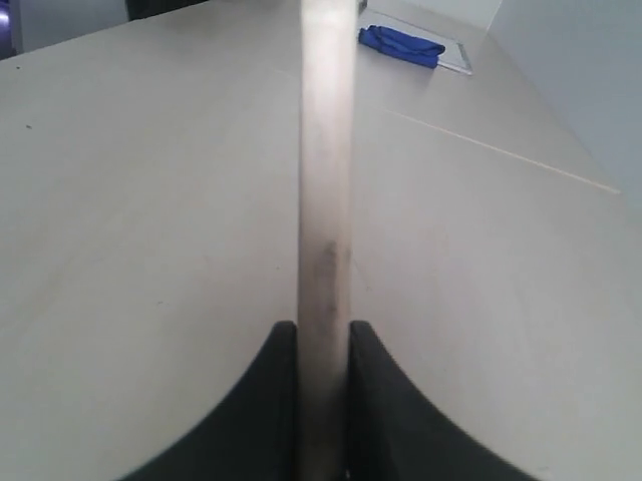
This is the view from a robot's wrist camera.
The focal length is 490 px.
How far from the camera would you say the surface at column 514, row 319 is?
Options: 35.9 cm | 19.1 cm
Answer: 35.9 cm
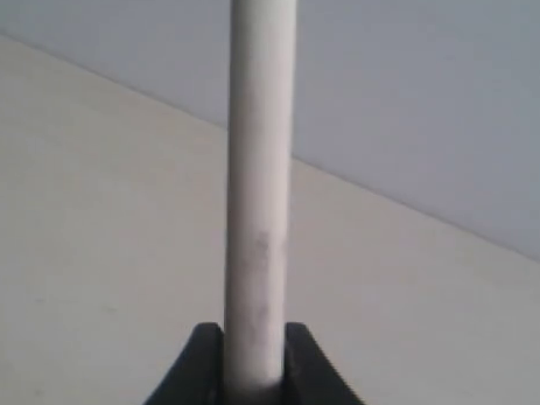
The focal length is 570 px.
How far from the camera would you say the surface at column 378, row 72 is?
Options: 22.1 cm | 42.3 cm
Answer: 42.3 cm
